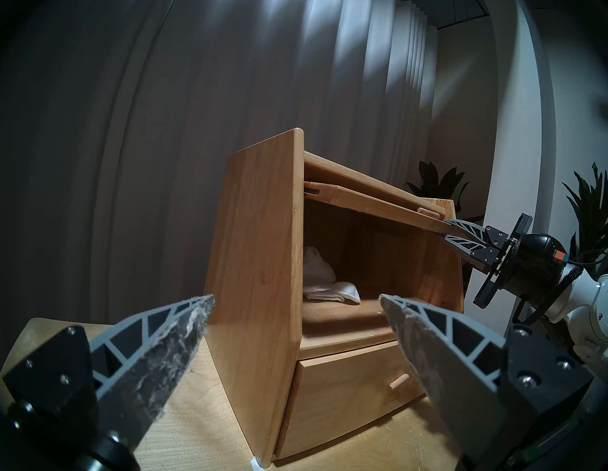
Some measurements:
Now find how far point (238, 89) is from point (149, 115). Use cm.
It comes to 39.4 cm.

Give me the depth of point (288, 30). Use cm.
Point (288, 30) sits about 106.4 cm away.

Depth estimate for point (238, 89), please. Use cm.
Looks like 98.3 cm.

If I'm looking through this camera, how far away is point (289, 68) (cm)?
Looks like 109.0 cm.

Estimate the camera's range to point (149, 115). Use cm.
I'd say 81.1 cm.

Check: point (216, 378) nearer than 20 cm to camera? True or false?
false

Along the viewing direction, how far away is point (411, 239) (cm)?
Maybe 54.1 cm.

